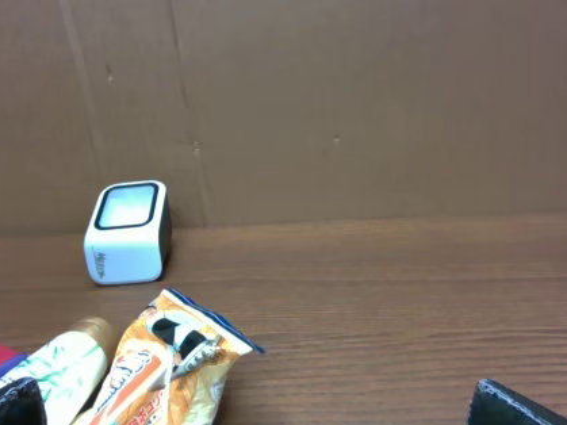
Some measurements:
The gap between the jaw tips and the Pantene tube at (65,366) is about 287 mm.
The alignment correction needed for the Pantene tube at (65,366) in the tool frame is 145 mm to the left and 155 mm down.
